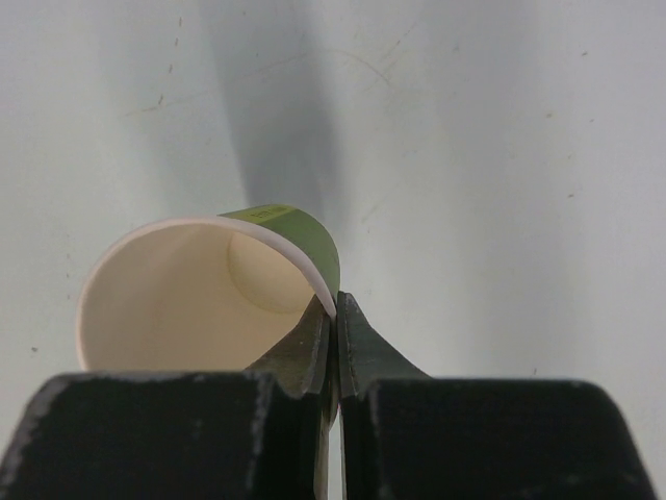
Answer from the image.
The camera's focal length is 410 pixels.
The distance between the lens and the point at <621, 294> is 25 cm.
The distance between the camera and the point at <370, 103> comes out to 24 cm.
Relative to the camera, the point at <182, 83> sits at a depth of 24 cm.
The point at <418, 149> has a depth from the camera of 24 cm.
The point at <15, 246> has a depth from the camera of 28 cm.
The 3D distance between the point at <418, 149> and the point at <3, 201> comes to 28 cm.
